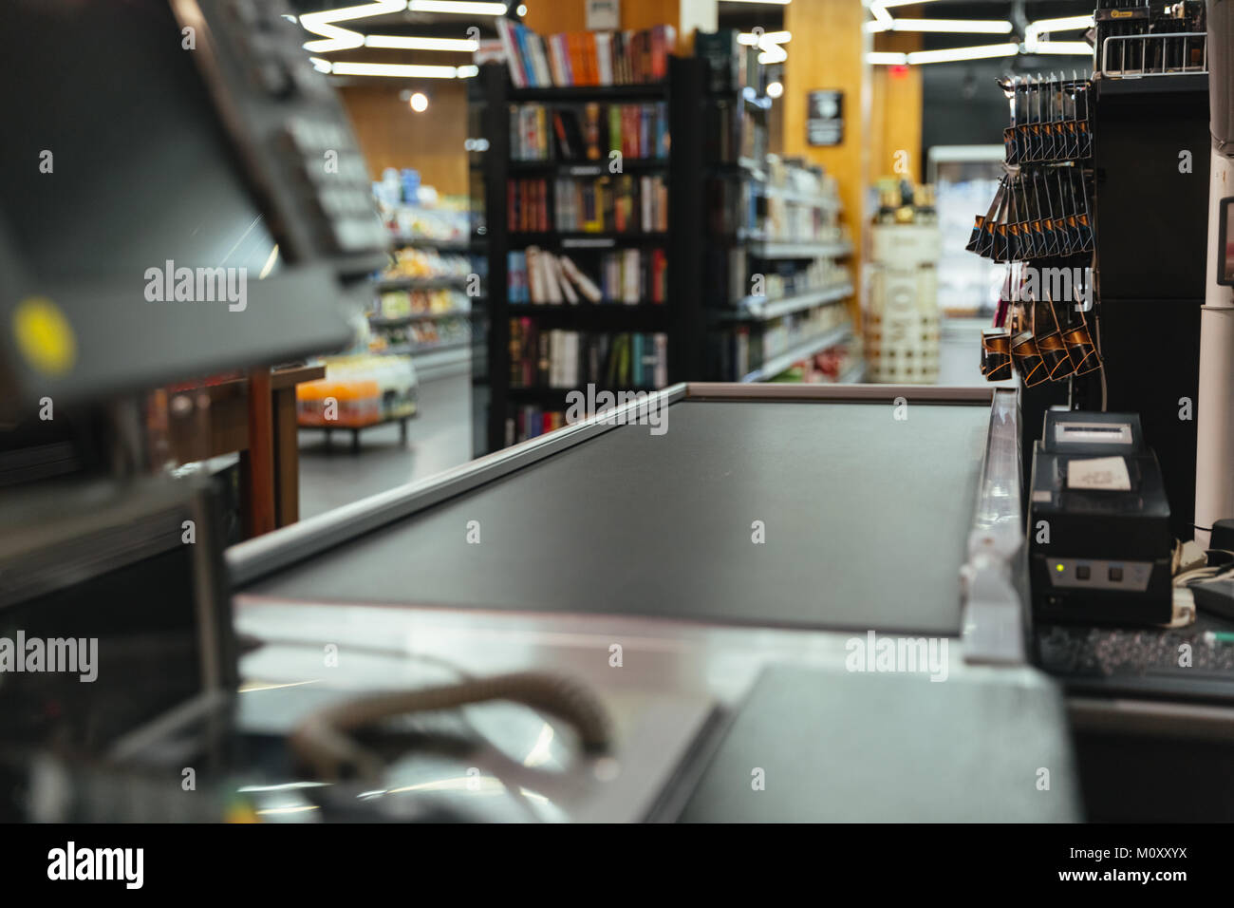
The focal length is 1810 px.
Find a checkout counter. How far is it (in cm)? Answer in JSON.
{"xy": [696, 613], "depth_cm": 125.1}
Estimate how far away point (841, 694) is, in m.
1.189
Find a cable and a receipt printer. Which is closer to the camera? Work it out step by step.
Cable: pixel (368, 711), depth ≈ 107.5 cm
Receipt printer: pixel (1097, 524), depth ≈ 154.7 cm
Compare the depths: 107.5 < 154.7
Answer: cable
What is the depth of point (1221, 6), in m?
1.928
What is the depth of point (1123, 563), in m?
1.554
